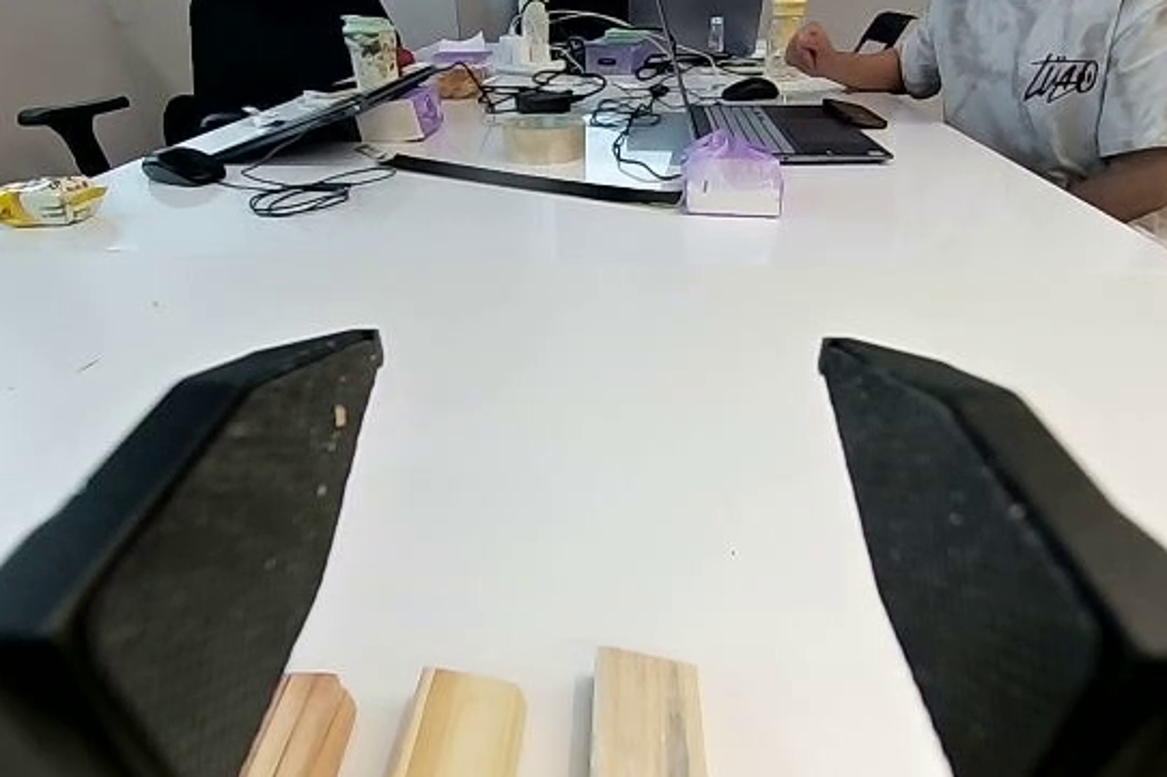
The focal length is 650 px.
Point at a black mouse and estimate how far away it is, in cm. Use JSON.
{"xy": [186, 168], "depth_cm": 75.5}
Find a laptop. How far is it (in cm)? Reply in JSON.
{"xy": [797, 136], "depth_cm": 86.7}
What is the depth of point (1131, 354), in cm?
41.6
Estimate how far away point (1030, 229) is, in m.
0.60
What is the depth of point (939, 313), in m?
0.47
